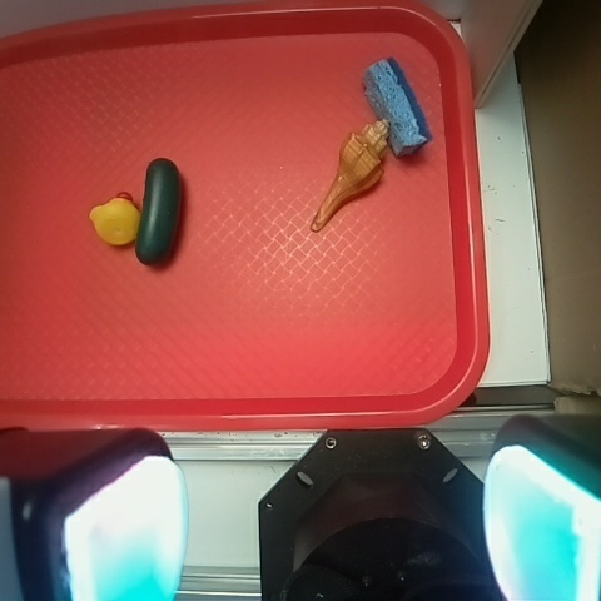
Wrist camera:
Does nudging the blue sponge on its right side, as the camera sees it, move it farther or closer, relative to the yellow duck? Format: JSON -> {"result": "closer"}
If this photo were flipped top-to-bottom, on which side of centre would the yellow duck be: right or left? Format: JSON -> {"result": "left"}
